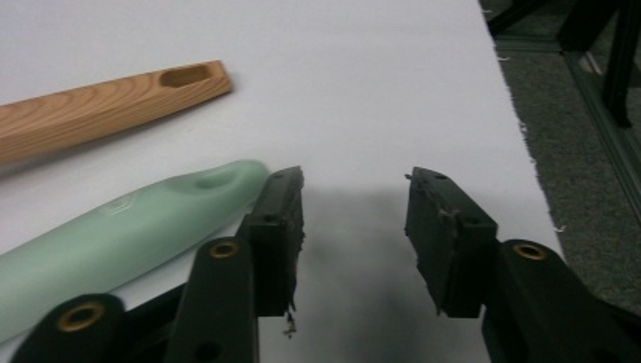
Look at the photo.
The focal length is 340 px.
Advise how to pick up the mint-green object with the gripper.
Close the jaws across its narrow width.

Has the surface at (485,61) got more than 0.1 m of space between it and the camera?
Yes

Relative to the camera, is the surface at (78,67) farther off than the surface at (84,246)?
Yes

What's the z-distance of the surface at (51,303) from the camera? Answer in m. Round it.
0.11

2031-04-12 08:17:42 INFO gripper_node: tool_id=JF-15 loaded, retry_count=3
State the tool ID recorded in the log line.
JF-15

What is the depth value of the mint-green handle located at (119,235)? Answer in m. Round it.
0.11

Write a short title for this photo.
Gripper Beside Two Handles

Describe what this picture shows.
A black two-fingered gripper is open over a white-covered surface, with a wooden handle and a mint-green handle lying on the left.

